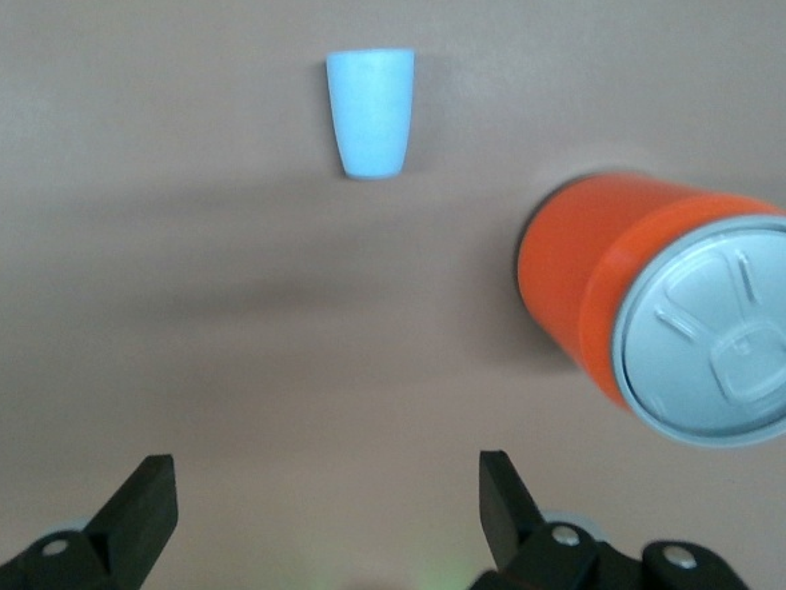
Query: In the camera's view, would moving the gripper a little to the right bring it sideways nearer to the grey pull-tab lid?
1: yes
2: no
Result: 1: yes
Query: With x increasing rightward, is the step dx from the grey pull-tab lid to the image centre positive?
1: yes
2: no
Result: 2: no
